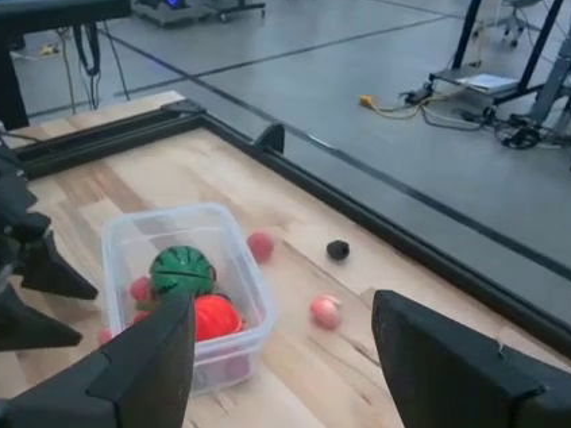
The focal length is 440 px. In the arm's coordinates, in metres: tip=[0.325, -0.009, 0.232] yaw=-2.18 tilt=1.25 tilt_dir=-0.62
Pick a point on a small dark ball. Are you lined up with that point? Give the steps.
Small dark ball: at (339, 247)
Where the gripper would land if it went straight down: below the image
Gap right in the image ≈ 0.109 m
Gap up in the image ≈ 0.305 m
Image right, in the arm's axes = (cos(yaw), sin(yaw)) = (cos(-2.18), sin(-2.18)) = (-0.572, -0.820)
Image up, in the arm's axes = (-sin(yaw), cos(yaw)) = (0.820, -0.572)
Move = gap right · image right + gap up · image up = 0.109 · (-0.572, -0.820) + 0.305 · (0.820, -0.572) = (0.188, -0.264) m
New position = tip + move = (0.325, -0.009) + (0.188, -0.264) = (0.513, -0.273) m
Length of the move = √(0.188² + (-0.264)²) = 0.324 m
Lined up (within 0.02 m)? 0.324 ≥ 0.02, so no
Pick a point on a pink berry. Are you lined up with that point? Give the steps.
Pink berry: at (327, 304)
Where the gripper would land if it went straight down: below the image
Gap right in the image ≈ 0.080 m
Gap up in the image ≈ 0.211 m
Image right, in the arm's axes = (cos(yaw), sin(yaw)) = (cos(-2.18), sin(-2.18)) = (-0.572, -0.820)
Image up, in the arm's axes = (-sin(yaw), cos(yaw)) = (0.820, -0.572)
Move = gap right · image right + gap up · image up = 0.080 · (-0.572, -0.820) + 0.211 · (0.820, -0.572) = (0.127, -0.186) m
New position = tip + move = (0.325, -0.009) + (0.127, -0.186) = (0.452, -0.195) m
Length of the move = √(0.127² + (-0.186)²) = 0.225 m
Lined up (within 0.02 m)? 0.225 ≥ 0.02, so no
